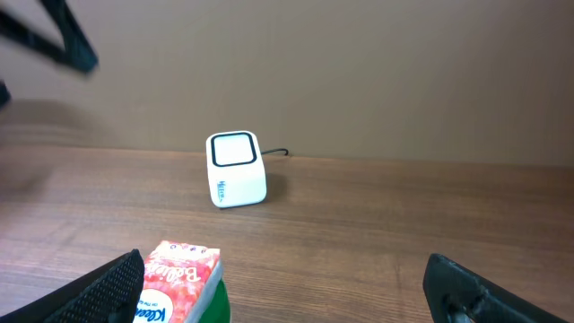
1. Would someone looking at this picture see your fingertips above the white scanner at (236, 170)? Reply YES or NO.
NO
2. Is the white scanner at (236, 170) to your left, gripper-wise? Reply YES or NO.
YES
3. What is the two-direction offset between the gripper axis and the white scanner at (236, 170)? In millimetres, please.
left: 79 millimetres; down: 137 millimetres
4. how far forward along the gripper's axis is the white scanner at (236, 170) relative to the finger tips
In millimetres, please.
~345 millimetres
